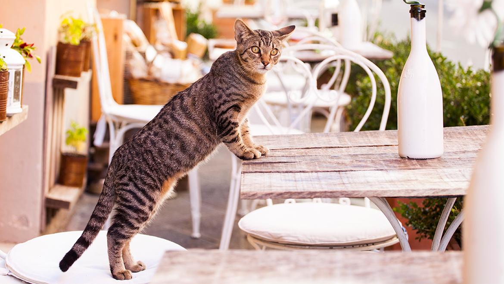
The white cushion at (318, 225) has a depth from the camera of 191 centimetres.
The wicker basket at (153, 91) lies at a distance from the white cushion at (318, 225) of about 143 centimetres.
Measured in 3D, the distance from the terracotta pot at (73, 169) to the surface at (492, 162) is 182 centimetres.
